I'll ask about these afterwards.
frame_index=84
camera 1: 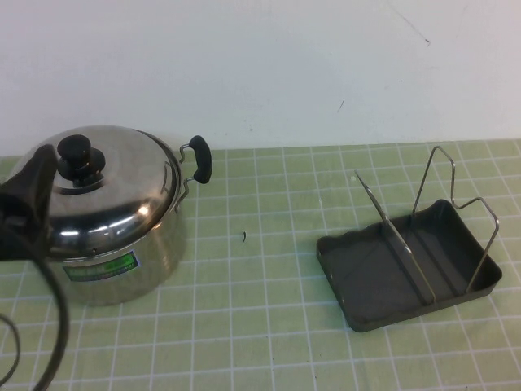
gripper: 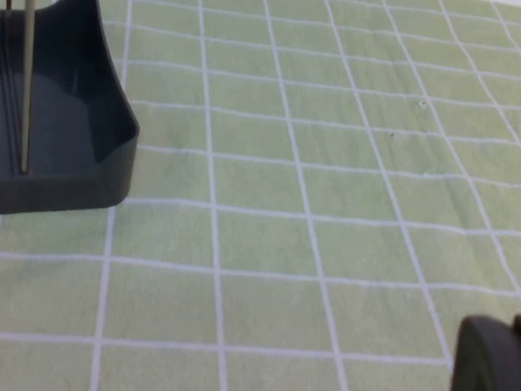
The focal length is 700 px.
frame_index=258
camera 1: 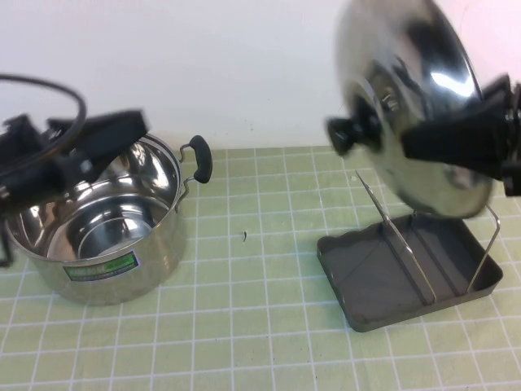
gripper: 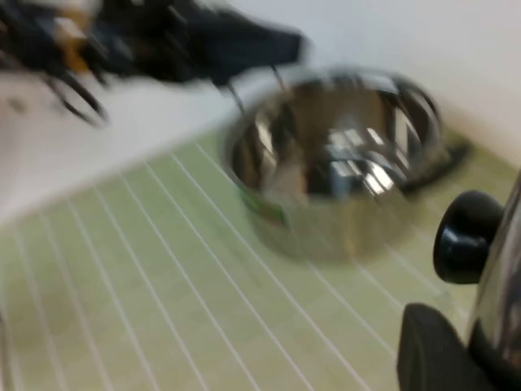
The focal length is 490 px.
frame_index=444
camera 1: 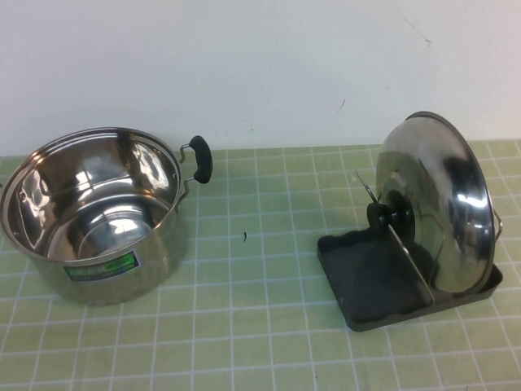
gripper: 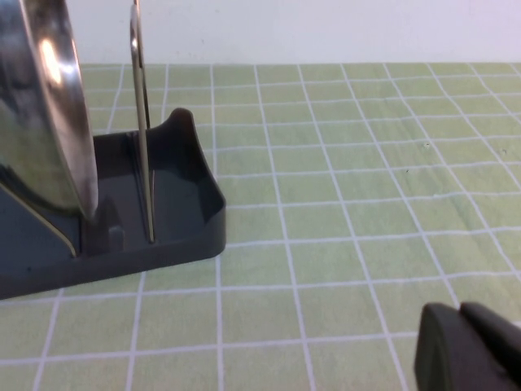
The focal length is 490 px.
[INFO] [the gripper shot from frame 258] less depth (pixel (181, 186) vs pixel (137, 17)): Pixel (137, 17)
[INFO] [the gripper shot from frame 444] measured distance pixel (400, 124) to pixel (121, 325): 12.5 inches
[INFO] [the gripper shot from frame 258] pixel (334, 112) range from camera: 23.8 inches
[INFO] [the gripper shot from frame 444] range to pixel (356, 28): 21.2 inches
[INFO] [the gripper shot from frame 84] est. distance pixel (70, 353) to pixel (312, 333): 4.0 inches
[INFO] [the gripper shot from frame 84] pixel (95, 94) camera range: 14.9 inches
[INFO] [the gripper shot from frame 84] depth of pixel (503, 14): 22.9 inches
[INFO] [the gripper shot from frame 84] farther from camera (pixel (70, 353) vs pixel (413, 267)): Pixel (413, 267)
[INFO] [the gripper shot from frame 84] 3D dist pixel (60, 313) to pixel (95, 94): 5.5 inches
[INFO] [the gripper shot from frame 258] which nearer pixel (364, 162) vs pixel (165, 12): Pixel (165, 12)
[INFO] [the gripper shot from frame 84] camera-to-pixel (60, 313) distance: 11.2 inches
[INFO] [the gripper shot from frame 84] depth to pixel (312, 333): 12.1 inches
